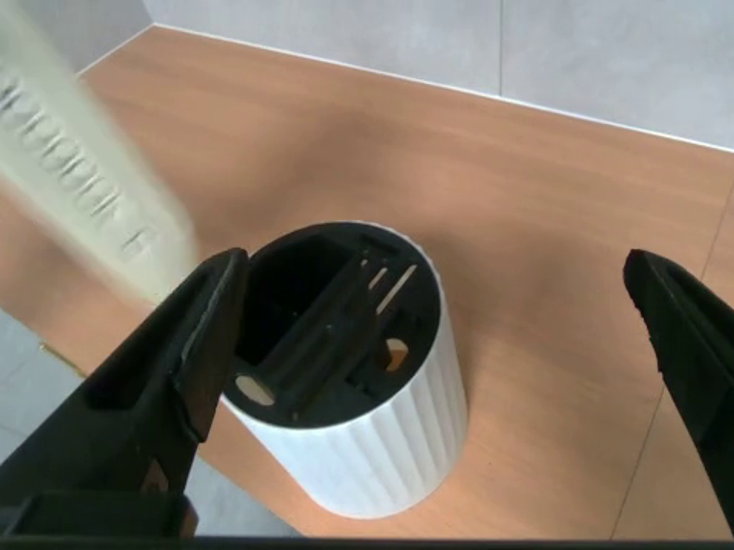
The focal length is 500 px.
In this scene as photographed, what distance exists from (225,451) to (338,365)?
0.253 metres

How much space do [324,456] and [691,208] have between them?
48.0cm

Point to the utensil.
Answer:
(54,145)

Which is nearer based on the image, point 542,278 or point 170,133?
point 542,278

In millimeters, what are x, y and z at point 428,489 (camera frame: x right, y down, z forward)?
(51, 173, 401)

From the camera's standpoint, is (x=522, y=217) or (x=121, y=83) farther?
(x=121, y=83)

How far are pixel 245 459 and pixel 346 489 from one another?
162 mm

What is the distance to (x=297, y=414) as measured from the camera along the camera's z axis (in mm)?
279

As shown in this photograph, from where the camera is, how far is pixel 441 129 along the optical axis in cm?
69.1

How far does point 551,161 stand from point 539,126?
0.201ft

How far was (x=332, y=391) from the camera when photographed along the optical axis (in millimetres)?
284

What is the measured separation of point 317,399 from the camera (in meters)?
0.284

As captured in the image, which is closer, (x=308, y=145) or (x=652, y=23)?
(x=652, y=23)

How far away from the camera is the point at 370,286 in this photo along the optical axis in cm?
31.4

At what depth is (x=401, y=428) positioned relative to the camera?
0.992 feet

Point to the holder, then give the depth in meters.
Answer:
[373, 436], 0.290 meters

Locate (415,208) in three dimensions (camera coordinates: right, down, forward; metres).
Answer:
(0.062, -0.084, 0.629)

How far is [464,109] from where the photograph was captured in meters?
0.692

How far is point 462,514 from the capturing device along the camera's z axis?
1.353 feet
